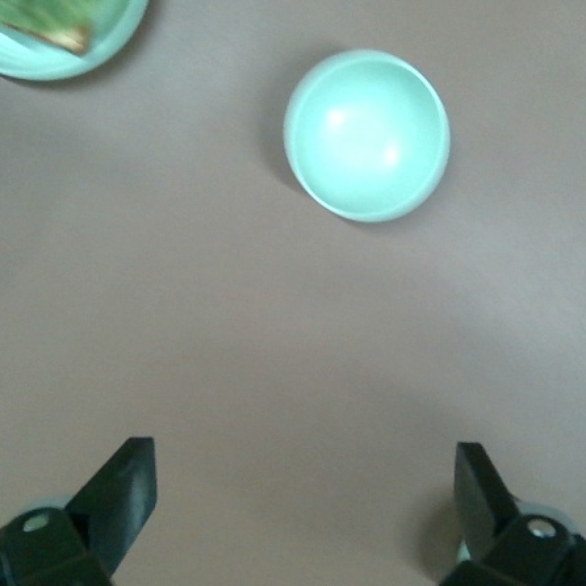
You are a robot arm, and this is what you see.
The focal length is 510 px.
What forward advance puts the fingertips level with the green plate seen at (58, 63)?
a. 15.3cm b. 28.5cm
b. 28.5cm
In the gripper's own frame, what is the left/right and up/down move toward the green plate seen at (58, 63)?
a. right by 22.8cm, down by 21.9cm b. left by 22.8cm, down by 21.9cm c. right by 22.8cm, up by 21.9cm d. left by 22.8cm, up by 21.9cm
d. left by 22.8cm, up by 21.9cm
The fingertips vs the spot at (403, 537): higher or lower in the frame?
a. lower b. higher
b. higher
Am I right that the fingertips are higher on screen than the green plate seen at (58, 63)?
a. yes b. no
b. no
